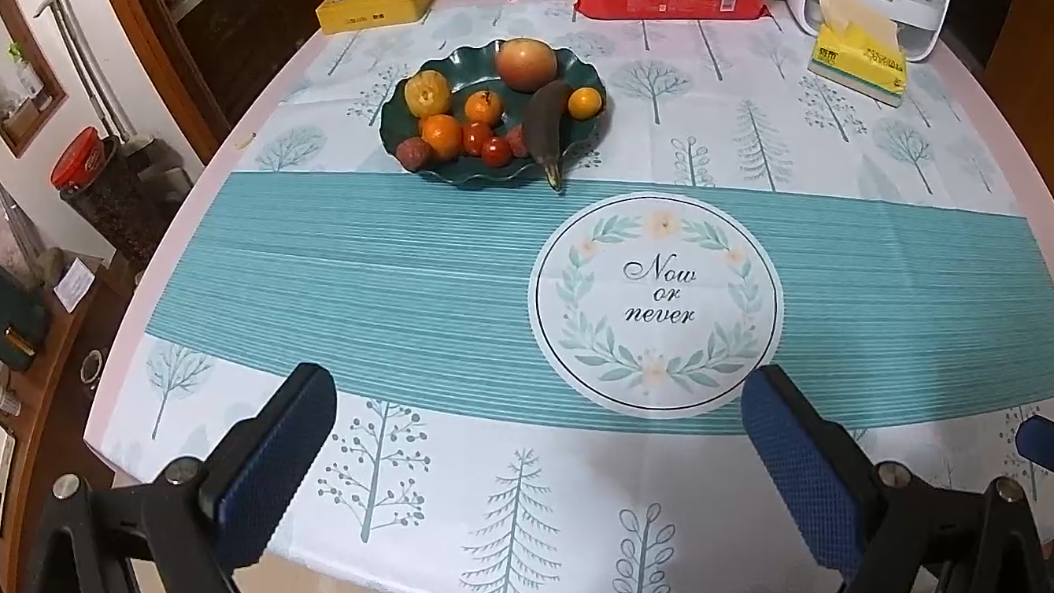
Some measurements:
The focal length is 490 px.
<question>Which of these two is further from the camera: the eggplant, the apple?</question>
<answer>apple</answer>
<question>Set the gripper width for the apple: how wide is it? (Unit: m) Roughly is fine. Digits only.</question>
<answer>0.07</answer>
